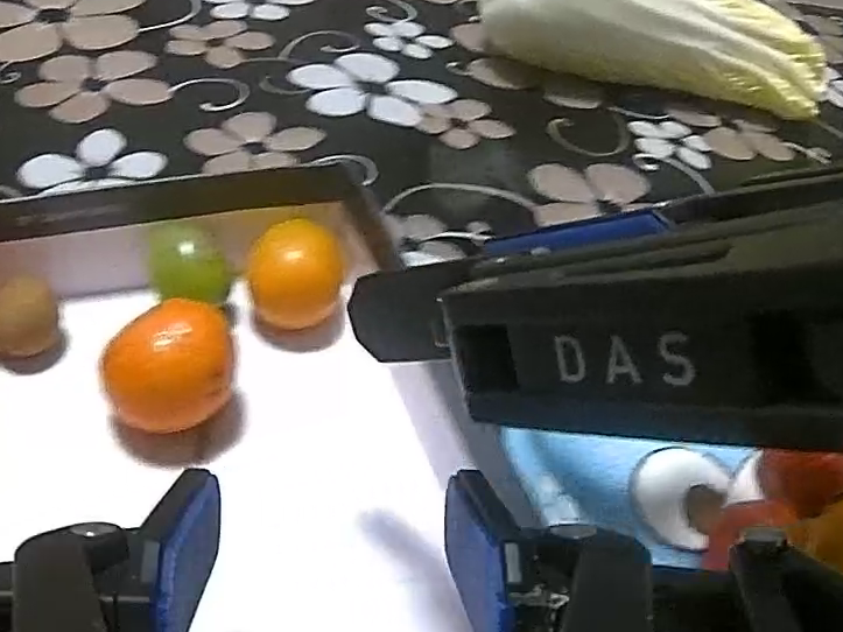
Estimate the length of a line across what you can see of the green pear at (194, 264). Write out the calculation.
Physical size ≈ 2.6 cm
Edge pixels: (148, 264), (229, 264)
Apparent size = 229 - 148 = 81 px
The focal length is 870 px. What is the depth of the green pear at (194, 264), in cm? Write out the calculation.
Depth = focal length × physical size / apparent size = 870 × 2.6 / 81 = 27.9 cm
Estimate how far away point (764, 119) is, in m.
0.449
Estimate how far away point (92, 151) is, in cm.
36.1
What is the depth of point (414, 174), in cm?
36.6
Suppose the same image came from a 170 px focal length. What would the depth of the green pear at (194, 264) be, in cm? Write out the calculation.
Depth = focal length × physical size / apparent size = 170 × 2.6 / 81 = 5.5 cm
